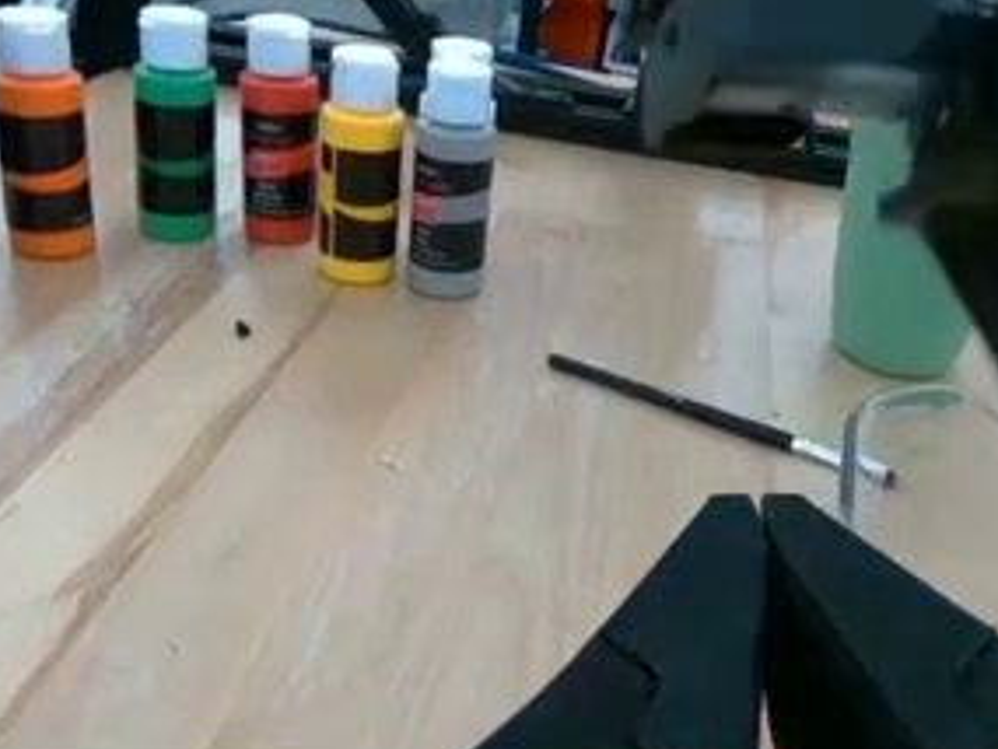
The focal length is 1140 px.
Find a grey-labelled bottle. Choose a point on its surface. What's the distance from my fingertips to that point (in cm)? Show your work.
Where the fingertips would meet: at (752, 543), depth ≈ 10.9 cm
Grey-labelled bottle: at (453, 134), depth ≈ 47.2 cm
Forward = object depth − fingertip depth = 47.2 − 10.9 = 36.3 cm
Right of the fingertips ≈ -8.8 cm
Down from the fingertips ≈ -10.7 cm
Straight-line distance = √(forward² + right² + down²) = √(36.3² + (-8.8)² + (-10.7)²) = 38.9 cm
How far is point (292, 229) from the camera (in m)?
0.522
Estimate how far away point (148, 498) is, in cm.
35.3
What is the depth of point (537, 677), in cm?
31.1
